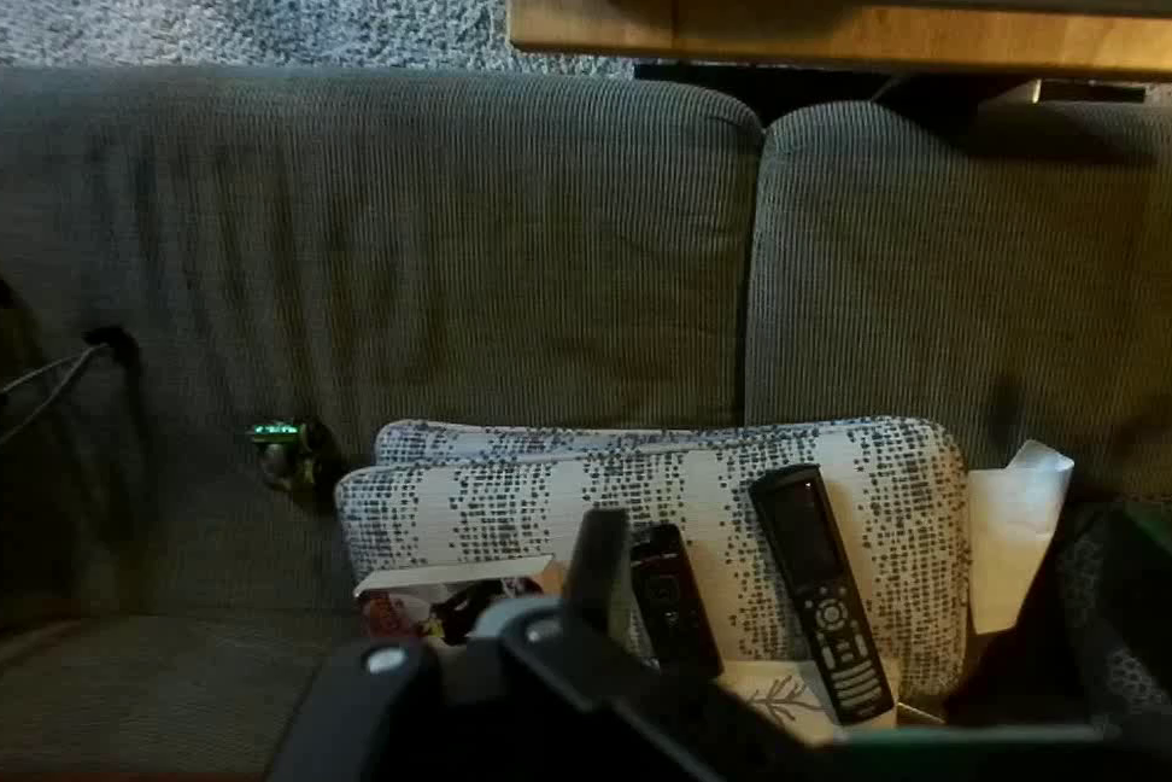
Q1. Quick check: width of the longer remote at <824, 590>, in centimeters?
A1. ~5.9 centimeters

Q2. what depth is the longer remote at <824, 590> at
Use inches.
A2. ~29.2 inches

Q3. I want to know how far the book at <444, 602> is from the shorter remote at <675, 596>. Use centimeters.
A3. ~20.3 centimeters

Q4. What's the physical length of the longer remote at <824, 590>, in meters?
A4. ~0.222 meters

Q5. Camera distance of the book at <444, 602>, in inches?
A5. ~30.3 inches

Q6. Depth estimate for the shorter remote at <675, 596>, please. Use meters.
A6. ~0.748 meters

